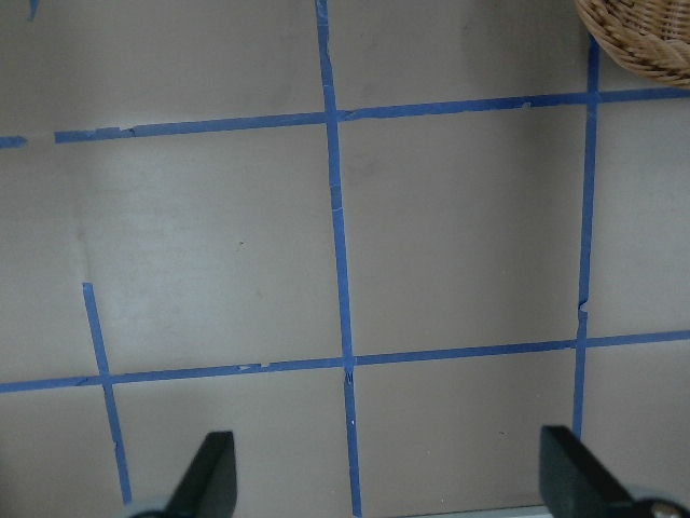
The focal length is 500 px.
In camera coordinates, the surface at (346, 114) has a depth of 45 cm.
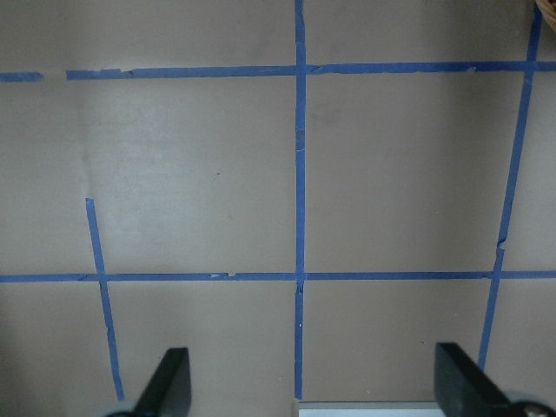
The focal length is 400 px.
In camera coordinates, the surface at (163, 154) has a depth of 45 cm.
